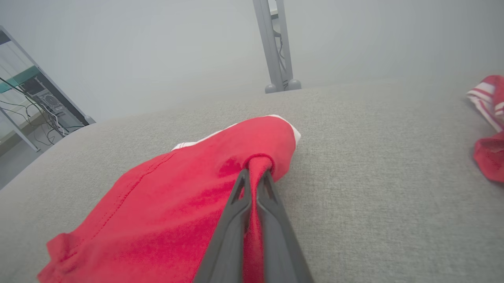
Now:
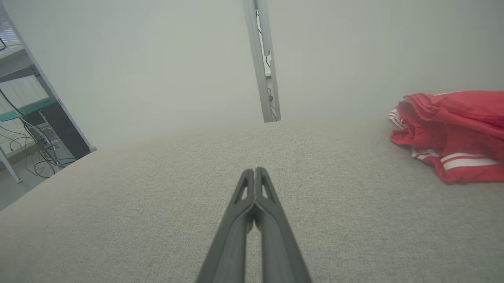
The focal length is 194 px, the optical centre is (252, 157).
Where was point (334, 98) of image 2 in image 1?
[370, 47]
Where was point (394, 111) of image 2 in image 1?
[482, 88]
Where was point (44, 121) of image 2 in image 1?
[43, 88]
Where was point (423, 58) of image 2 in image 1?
out of view
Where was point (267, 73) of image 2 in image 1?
[274, 13]
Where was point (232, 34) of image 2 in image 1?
out of view
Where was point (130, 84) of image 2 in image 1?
[106, 42]
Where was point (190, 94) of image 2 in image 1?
[177, 50]
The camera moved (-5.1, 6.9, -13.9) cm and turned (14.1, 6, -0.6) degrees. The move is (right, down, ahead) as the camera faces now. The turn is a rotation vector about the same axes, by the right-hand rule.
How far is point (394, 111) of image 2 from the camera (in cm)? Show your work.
Match in image 1: (482, 88)
Lens distortion: too large to triangulate
Estimated depth ≈ 36.3 cm
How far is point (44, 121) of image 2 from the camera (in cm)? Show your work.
Match in image 1: (43, 88)
Lens distortion: too large to triangulate
Estimated depth ≈ 119.9 cm
